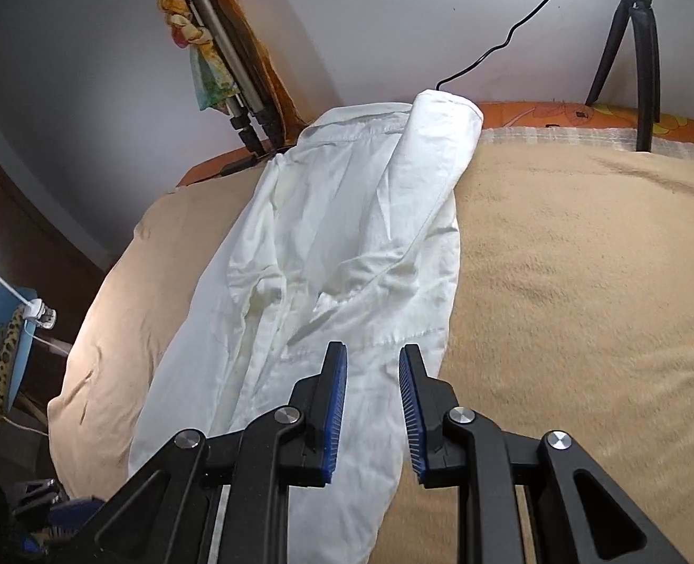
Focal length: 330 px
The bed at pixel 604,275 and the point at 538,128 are 177 millimetres apart.
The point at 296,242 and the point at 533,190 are 205 millimetres apart.
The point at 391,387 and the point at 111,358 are 376 millimetres apart.
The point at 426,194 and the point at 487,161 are 113 millimetres apart.
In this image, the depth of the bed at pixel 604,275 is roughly 158 millimetres.
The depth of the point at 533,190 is 215 millimetres.
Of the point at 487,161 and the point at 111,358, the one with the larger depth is the point at 111,358.
